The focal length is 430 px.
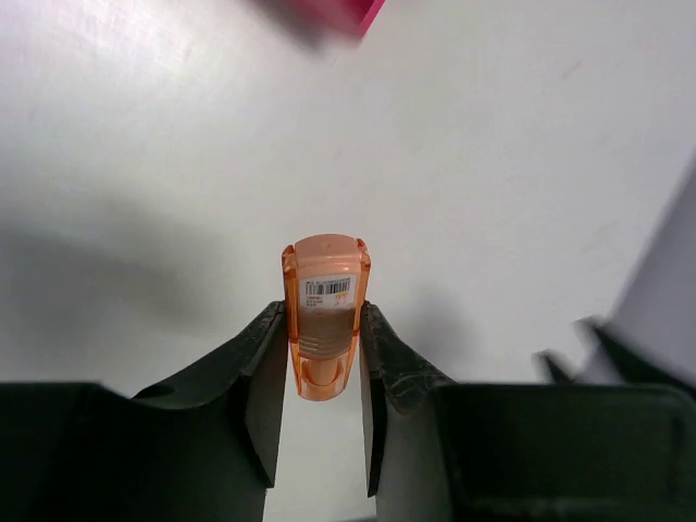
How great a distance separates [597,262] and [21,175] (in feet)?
2.006

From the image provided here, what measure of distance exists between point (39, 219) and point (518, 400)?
22.4cm

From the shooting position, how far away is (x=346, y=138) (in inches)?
10.77

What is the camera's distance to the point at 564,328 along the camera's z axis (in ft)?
1.881

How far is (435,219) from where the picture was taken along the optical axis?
13.70 inches

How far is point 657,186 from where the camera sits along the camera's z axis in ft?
1.934

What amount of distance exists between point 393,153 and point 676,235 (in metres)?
0.595

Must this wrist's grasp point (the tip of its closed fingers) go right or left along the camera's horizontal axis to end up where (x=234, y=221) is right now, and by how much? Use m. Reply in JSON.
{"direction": "left", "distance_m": 0.056}

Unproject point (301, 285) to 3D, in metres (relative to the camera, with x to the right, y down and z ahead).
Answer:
(-0.011, 0.006, 0.126)

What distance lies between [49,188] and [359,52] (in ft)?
0.603

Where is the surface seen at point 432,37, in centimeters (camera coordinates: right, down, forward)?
(6.2, -15.3, 28.4)

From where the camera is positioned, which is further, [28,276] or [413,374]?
[28,276]

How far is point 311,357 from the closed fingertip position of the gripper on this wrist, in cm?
1.6

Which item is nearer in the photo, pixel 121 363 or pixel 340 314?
pixel 340 314

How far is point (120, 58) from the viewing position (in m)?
0.191

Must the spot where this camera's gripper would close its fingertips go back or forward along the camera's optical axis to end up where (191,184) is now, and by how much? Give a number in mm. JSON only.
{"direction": "forward", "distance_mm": 79}

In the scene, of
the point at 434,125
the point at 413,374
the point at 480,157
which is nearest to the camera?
the point at 413,374

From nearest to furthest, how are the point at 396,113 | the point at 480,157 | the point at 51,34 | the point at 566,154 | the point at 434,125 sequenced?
the point at 51,34 < the point at 396,113 < the point at 434,125 < the point at 480,157 < the point at 566,154

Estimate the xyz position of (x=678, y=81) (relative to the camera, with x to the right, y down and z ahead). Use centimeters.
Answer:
(40.9, -22.3, 51.1)

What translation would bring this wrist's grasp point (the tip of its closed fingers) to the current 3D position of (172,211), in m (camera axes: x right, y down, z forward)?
(-0.084, -0.045, 0.078)

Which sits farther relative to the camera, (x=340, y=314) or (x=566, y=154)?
(x=566, y=154)

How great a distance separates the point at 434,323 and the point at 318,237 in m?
0.290

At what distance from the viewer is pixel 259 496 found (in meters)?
0.090

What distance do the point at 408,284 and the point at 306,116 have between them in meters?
0.166

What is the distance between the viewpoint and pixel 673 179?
61.2cm

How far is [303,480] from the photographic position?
36.8cm

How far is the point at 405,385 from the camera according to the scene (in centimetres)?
7.8
